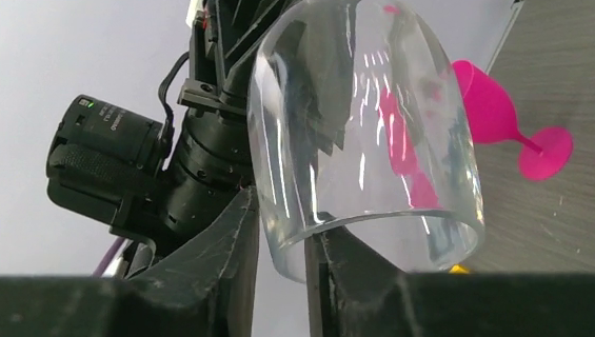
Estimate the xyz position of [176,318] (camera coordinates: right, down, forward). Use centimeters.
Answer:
(-1.4, 1.8, 5.4)

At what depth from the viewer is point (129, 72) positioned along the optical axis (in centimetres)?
67.8

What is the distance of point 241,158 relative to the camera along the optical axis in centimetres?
25.3

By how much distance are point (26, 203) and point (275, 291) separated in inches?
16.48

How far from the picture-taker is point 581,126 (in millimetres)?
541

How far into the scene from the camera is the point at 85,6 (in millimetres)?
646

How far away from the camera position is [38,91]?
2.125 ft

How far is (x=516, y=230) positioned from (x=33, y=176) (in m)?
0.672

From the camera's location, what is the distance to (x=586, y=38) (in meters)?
0.596

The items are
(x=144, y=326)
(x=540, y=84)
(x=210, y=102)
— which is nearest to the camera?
(x=144, y=326)

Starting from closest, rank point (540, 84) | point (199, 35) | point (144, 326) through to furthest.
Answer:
point (144, 326)
point (199, 35)
point (540, 84)

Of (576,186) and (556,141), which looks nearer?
(576,186)

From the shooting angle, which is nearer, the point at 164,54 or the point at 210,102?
the point at 210,102

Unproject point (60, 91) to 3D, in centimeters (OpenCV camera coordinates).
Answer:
(-34.8, -11.4, 65.6)

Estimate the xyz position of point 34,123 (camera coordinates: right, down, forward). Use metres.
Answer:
(-0.385, -0.066, 0.653)

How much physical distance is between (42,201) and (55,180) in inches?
18.43

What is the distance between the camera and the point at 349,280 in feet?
0.266

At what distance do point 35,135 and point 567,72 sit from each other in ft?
2.456

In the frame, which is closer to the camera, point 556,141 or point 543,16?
point 556,141

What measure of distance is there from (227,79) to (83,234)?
595 millimetres

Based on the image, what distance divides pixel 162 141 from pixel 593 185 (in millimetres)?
461

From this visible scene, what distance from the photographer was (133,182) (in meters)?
0.270

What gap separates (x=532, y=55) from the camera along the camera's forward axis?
67.7 centimetres
